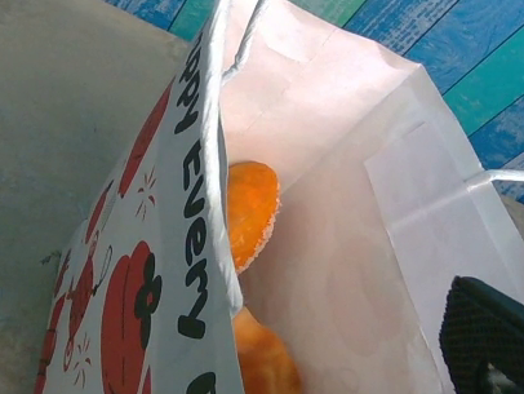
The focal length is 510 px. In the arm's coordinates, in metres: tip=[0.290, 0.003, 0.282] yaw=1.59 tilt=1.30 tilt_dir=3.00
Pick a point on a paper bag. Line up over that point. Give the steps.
Paper bag: pixel (372, 156)
Going straight down, the gripper lands: below the picture
Offset right in the picture ≈ 0.127 m
Offset up in the picture ≈ 0.135 m
Picture right, in the arm's axes = (cos(yaw), sin(yaw)) = (cos(1.59), sin(1.59)) = (-0.019, 1.000)
Picture up, in the arm's axes = (-sin(yaw), cos(yaw)) = (-1.000, -0.019)
Move = offset right * picture right + offset up * picture up = 0.127 * (-0.019, 1.000) + 0.135 * (-1.000, -0.019) = (-0.137, 0.124) m
Target = tip + move = (0.290, 0.003) + (-0.137, 0.124) = (0.153, 0.127) m
Distance to move = sqrt((-0.137)^2 + 0.124^2) = 0.185 m
Lined up before the move (within 0.02 m)? 0.185 >= 0.02, so no
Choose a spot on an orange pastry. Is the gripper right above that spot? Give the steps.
Orange pastry: pixel (251, 180)
Going straight down, the gripper lands: below the picture
Offset right in the picture ≈ 0.086 m
Offset up in the picture ≈ 0.142 m
Picture right, in the arm's axes = (cos(yaw), sin(yaw)) = (cos(1.59), sin(1.59)) = (-0.019, 1.000)
Picture up, in the arm's axes = (-sin(yaw), cos(yaw)) = (-1.000, -0.019)
Move = offset right * picture right + offset up * picture up = 0.086 * (-0.019, 1.000) + 0.142 * (-1.000, -0.019) = (-0.144, 0.083) m
Target = tip + move = (0.290, 0.003) + (-0.144, 0.083) = (0.146, 0.086) m
Distance to move = sqrt((-0.144)^2 + 0.083^2) = 0.166 m
Lined up (within 0.02 m)? 0.166 >= 0.02, so no
